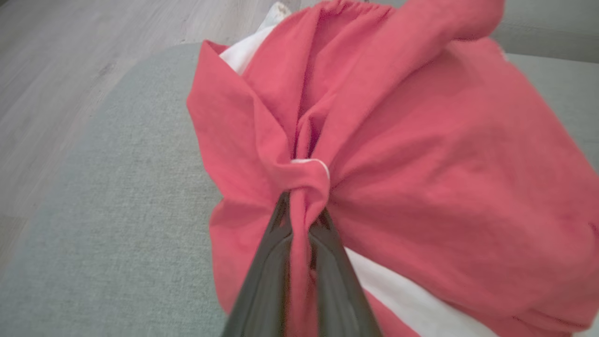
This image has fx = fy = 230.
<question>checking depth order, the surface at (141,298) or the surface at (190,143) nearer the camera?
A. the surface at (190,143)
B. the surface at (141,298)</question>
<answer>B</answer>
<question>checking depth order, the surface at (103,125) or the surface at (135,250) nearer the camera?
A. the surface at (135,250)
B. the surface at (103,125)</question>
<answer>A</answer>
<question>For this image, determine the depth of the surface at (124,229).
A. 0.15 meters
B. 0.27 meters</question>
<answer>A</answer>
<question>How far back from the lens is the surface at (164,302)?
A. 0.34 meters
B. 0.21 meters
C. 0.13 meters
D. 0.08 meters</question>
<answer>C</answer>
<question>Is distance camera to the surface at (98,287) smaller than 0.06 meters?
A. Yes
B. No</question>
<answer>B</answer>
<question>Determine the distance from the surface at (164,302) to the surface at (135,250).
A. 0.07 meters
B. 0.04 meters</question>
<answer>B</answer>
